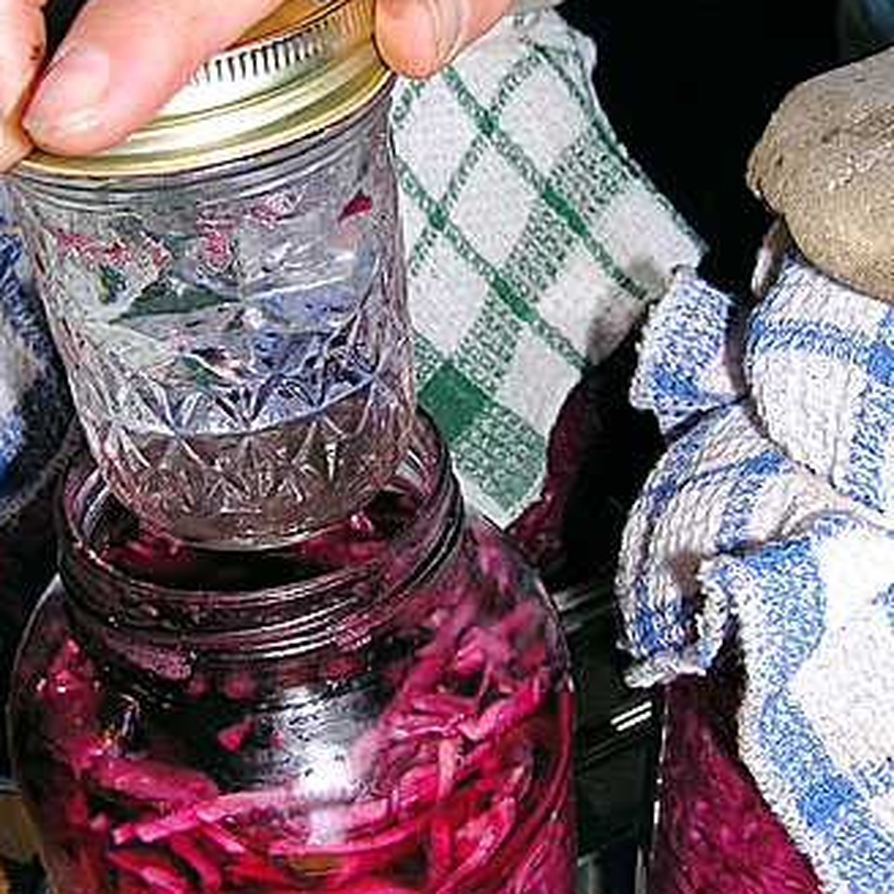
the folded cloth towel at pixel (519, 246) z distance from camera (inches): 27
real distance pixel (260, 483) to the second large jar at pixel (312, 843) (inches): 3
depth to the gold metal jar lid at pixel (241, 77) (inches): 17
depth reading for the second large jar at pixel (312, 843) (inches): 20
